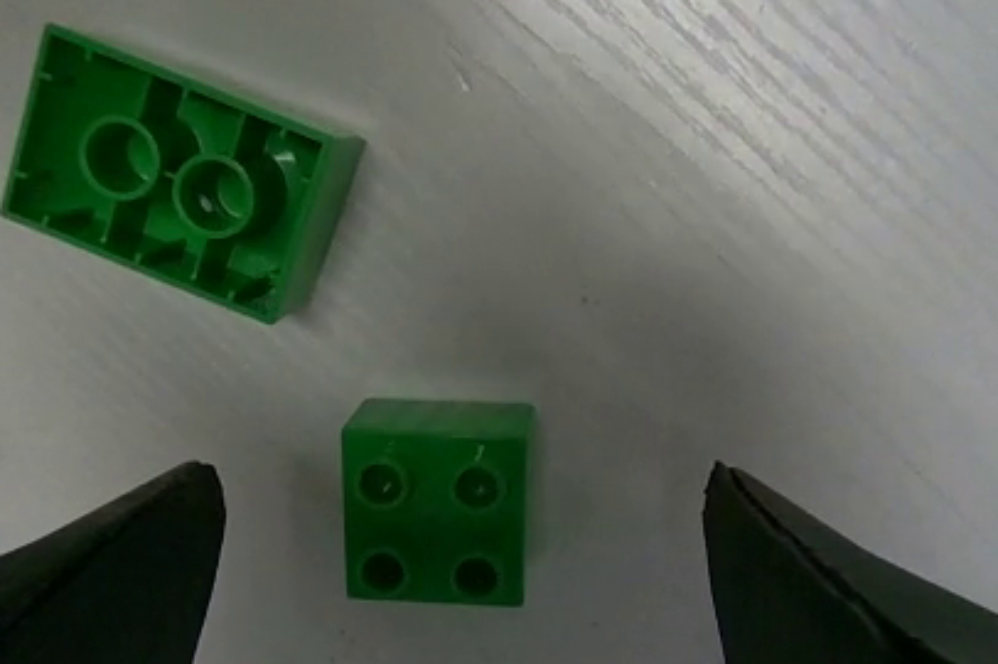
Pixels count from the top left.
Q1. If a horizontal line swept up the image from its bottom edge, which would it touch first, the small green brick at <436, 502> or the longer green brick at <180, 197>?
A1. The small green brick

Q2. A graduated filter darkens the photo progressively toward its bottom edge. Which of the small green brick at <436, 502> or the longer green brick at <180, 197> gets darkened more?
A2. The small green brick

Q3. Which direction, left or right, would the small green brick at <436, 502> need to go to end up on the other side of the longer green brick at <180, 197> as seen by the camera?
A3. Left

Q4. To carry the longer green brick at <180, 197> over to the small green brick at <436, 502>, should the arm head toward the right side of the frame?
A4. Yes

